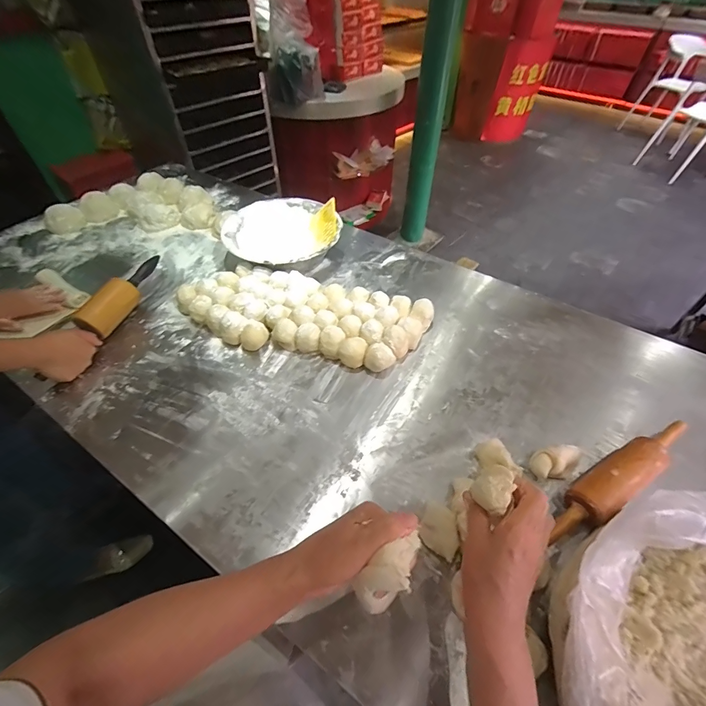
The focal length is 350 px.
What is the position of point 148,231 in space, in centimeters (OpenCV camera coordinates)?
(-56.8, -33.7, 98.1)

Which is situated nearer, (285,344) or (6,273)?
(285,344)

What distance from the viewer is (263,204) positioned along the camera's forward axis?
904mm

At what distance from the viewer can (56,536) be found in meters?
1.062

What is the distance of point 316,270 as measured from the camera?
0.866m

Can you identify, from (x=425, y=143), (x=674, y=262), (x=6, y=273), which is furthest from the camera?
(x=674, y=262)

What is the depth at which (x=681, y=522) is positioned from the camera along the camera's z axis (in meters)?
0.323

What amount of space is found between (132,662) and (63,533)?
108.2 centimetres

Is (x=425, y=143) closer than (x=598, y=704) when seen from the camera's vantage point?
No

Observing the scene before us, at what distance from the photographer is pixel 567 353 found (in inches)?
27.35

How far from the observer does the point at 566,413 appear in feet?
2.011

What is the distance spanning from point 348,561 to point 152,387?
20.25 inches

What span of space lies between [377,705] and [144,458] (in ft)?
1.468

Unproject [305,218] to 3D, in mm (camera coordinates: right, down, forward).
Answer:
(-125, -351, 922)

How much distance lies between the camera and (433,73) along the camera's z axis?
1.707 m

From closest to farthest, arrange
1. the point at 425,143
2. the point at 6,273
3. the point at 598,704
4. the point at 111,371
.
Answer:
the point at 598,704 → the point at 111,371 → the point at 6,273 → the point at 425,143

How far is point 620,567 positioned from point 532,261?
2.221 m

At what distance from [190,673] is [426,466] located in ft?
1.213

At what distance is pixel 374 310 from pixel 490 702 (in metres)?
0.562

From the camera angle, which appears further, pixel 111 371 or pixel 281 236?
pixel 281 236

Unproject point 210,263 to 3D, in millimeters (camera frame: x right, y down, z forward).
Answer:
(-363, -229, 898)

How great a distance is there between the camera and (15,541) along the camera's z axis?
2.661 feet

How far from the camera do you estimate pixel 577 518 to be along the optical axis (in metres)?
0.469
